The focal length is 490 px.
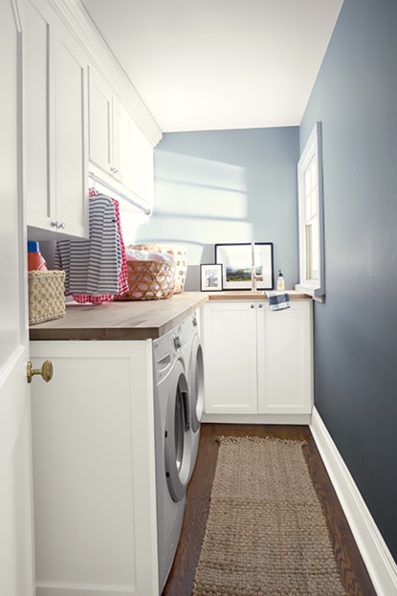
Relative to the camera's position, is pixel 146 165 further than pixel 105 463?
Yes

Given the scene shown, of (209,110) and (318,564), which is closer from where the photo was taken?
(318,564)

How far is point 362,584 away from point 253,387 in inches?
73.5

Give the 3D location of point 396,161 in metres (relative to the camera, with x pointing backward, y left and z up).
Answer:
(-1.46, -0.59, 0.41)

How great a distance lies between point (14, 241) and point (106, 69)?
1.97 m

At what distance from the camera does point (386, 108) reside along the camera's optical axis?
154cm

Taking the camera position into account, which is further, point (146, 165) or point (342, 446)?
point (146, 165)

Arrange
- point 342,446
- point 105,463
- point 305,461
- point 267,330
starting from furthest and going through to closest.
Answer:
point 267,330 → point 305,461 → point 342,446 → point 105,463

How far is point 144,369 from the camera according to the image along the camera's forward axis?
1537 millimetres

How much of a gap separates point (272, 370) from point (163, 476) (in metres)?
1.98

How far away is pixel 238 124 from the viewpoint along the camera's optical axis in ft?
13.1

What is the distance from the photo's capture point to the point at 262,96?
338cm

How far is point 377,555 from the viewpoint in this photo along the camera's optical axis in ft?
5.58

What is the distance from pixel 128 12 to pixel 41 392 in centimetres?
181

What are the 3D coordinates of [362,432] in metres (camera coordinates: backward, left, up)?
(-1.96, -0.66, -0.54)

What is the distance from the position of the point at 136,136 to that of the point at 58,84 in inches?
58.6

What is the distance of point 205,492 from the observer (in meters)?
2.44

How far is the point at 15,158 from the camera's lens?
109cm

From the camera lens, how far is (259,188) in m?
4.12

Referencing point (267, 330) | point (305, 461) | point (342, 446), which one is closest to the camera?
point (342, 446)

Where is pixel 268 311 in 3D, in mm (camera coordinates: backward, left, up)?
(-3490, -500, -96)

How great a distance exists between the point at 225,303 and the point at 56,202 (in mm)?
1760

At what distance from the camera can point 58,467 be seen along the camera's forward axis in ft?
5.15
